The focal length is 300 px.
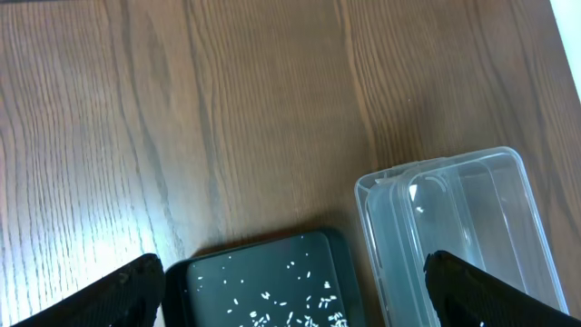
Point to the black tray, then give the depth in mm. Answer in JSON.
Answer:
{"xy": [264, 282], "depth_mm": 323}

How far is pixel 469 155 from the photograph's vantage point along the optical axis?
0.28 m

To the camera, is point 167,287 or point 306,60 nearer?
point 167,287

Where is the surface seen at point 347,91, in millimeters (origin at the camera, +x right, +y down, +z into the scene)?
(70, -93, 377)

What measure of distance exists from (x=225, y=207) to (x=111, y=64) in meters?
0.20

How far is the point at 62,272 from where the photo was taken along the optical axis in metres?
0.29

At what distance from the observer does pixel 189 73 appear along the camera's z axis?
0.34 meters

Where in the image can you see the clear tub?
(463, 218)

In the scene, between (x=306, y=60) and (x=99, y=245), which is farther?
(x=306, y=60)

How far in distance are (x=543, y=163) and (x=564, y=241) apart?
11.2 cm

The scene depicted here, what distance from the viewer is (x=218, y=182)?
13.07 inches

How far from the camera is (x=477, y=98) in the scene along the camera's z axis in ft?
1.36

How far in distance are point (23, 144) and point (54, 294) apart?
15.6 centimetres

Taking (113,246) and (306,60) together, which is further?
(306,60)

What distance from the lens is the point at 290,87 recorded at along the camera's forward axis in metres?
0.36

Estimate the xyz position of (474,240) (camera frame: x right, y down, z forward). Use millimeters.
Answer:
(230, 96, 369)

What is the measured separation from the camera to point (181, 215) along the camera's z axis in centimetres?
32.0

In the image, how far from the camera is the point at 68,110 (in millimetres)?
313

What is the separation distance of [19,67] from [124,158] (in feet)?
0.48
